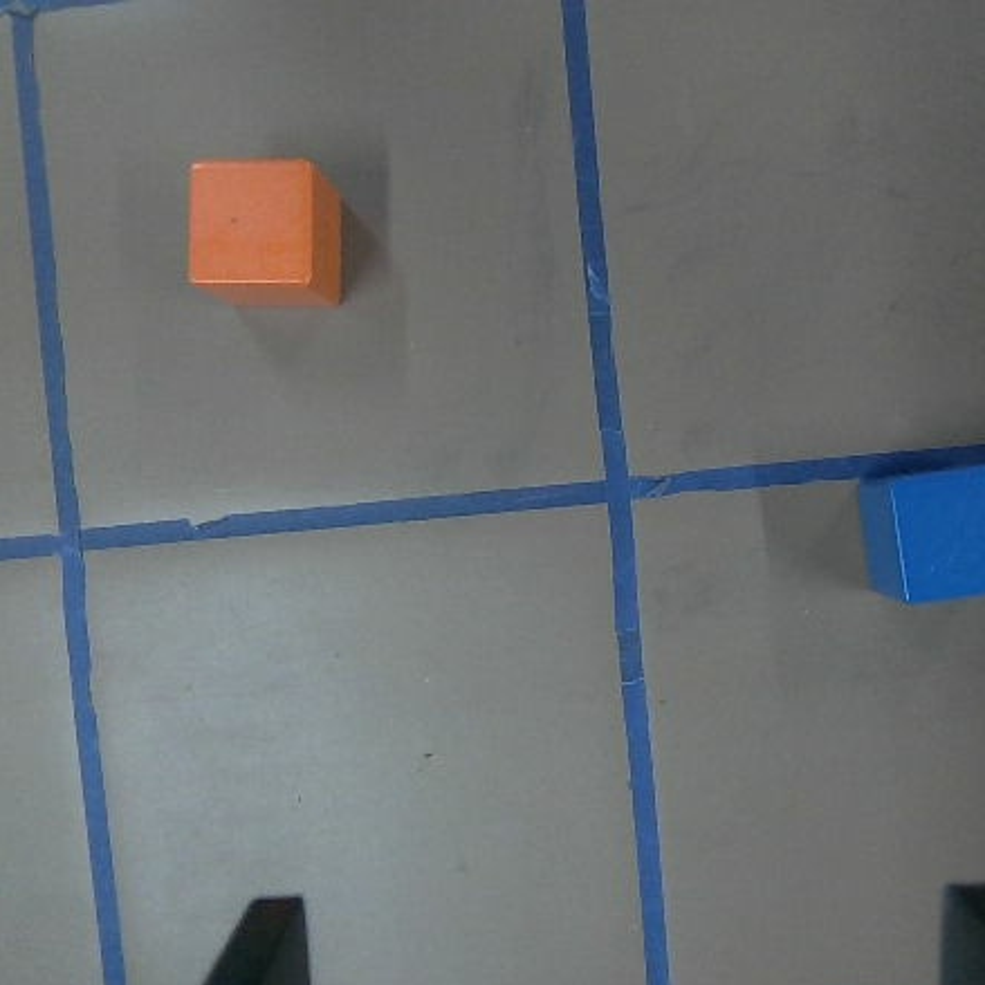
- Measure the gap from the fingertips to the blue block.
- approximately 28.6cm
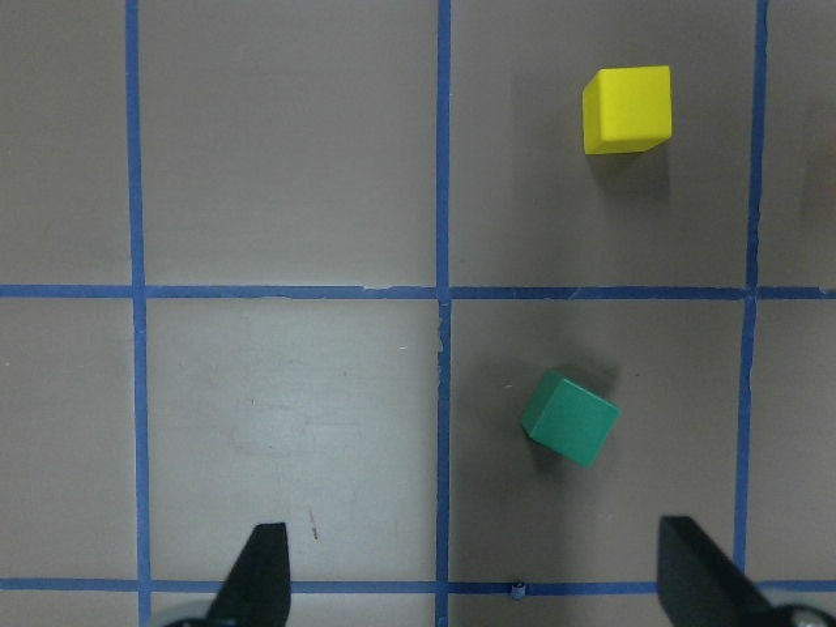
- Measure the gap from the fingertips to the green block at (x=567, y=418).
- approximately 28.4cm
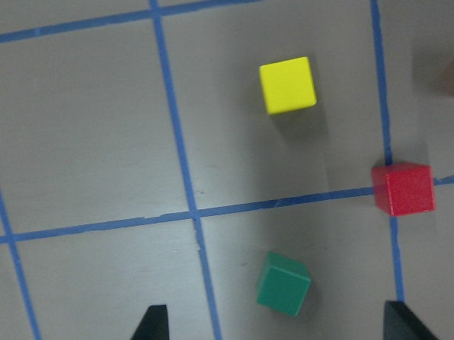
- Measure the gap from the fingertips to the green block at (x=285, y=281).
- approximately 24.1cm
